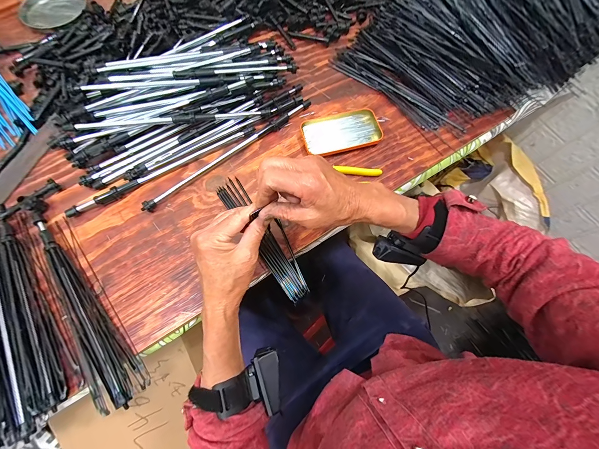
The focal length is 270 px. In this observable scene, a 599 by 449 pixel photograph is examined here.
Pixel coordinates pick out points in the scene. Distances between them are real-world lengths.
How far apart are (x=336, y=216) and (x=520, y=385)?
0.213m

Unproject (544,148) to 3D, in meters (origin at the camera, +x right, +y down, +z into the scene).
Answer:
(0.671, -0.209, 0.740)

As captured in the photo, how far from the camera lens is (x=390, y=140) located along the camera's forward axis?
0.517m

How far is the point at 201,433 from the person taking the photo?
11.16 inches

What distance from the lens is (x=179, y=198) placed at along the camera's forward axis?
0.466 m

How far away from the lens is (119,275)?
422 millimetres

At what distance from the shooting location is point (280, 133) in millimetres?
513

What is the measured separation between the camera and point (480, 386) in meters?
0.241

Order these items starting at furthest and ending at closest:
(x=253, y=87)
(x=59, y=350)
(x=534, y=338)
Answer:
(x=253, y=87) > (x=59, y=350) > (x=534, y=338)

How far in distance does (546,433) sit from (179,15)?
2.698ft

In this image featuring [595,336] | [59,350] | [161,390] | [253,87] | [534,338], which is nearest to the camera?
[595,336]

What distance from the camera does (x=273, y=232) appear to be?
1.442ft

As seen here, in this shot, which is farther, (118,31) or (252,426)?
(118,31)

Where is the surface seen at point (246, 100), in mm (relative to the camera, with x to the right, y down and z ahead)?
(-98, -232, 503)

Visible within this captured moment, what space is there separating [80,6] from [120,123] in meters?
0.365

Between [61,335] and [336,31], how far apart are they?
2.408ft

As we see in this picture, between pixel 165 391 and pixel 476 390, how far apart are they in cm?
61.1

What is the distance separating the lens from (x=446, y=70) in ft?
1.733

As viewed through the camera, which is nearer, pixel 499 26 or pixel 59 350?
pixel 59 350

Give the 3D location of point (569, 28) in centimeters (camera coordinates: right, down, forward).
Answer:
(49.3, -35.8, 49.2)

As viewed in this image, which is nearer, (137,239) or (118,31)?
(137,239)

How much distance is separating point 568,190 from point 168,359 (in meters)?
1.112

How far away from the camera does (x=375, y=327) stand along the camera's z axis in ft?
1.751
